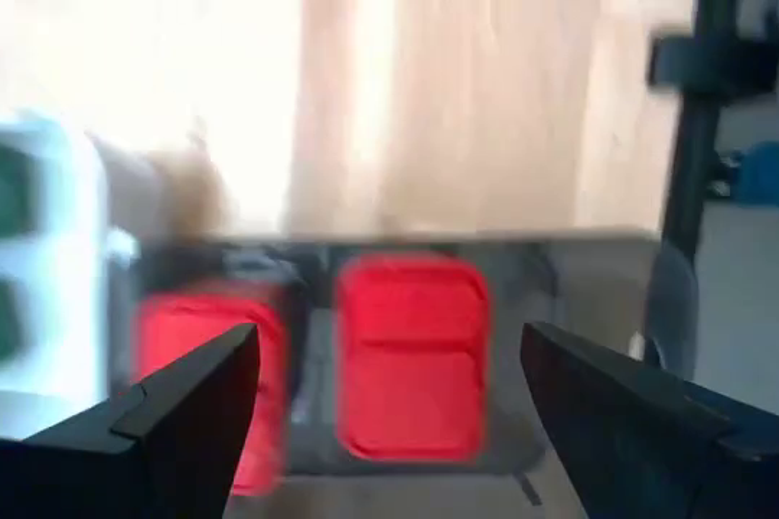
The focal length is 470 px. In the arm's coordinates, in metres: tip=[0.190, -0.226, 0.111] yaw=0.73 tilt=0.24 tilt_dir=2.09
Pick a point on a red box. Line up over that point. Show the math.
Red box: pixel (413, 297)
Where the gripper would land: (367, 310)
Offset right in the picture ≈ 0.015 m
Offset up in the picture ≈ 0.004 m
Picture right, in the arm's axes = (cos(yaw), sin(yaw)) = (cos(0.73), sin(0.73)) = (0.745, 0.667)
Picture up, in the arm's axes = (-sin(yaw), cos(yaw)) = (-0.667, 0.745)
Move = offset right * picture right + offset up * picture up = 0.015 * (0.745, 0.667) + 0.004 * (-0.667, 0.745) = (0.009, 0.013) m
Target = tip + move = (0.190, -0.226) + (0.009, 0.013) = (0.199, -0.213) m
Length of the move = sqrt(0.009^2 + 0.013^2) = 0.016 m
Lined up before the move (within 0.02 m)? 0.016 < 0.02, so yes
